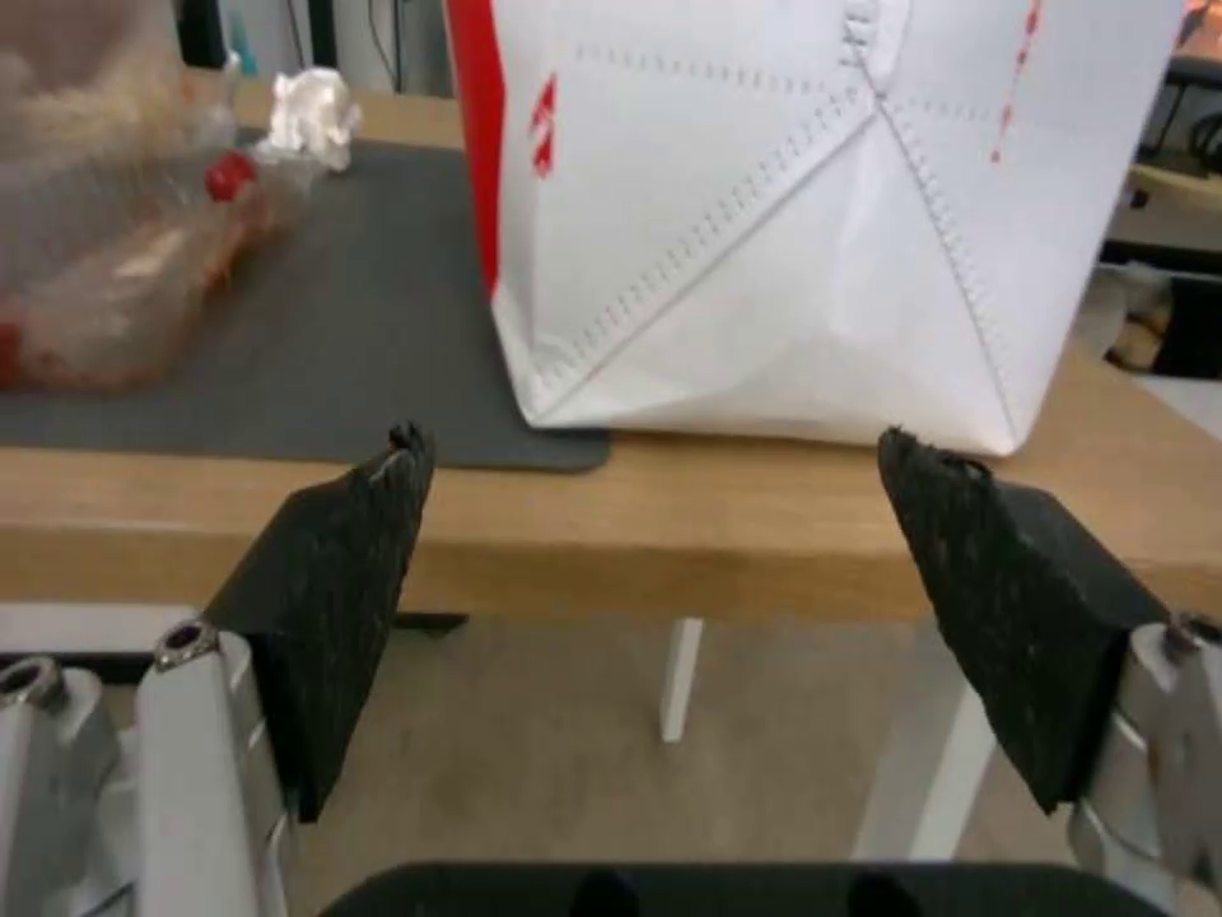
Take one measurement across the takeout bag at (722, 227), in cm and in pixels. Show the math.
Actual size ≈ 22.8 cm
Endpoints: (477, 227), (1106, 227)
Apparent size = 1106 − 477 = 629 px
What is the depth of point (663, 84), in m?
0.186
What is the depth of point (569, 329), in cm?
21.2
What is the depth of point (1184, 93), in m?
1.037
